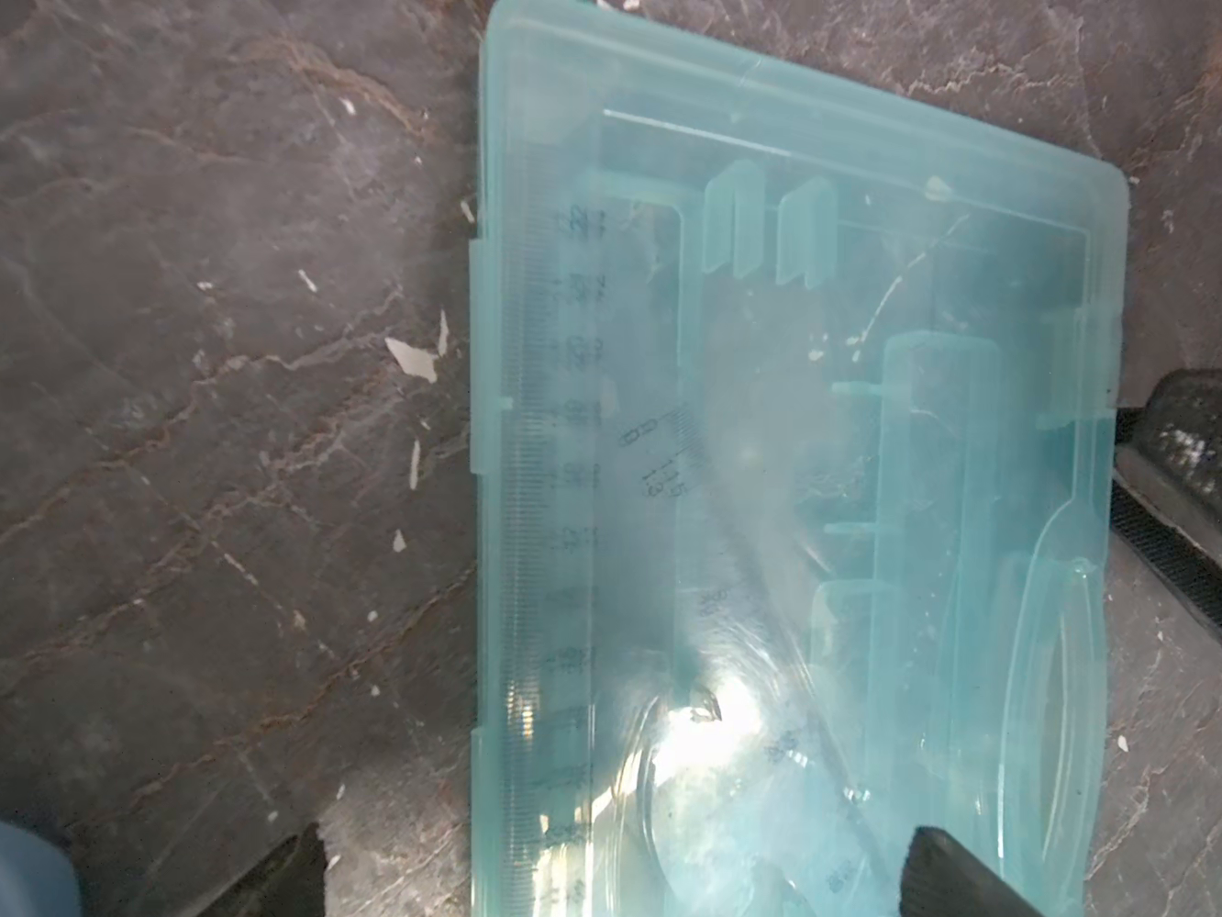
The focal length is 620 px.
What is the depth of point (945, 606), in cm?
15.3
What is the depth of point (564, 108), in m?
0.111
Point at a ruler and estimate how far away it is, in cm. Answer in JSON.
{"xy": [573, 457], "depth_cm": 11.7}
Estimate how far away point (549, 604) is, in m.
0.117
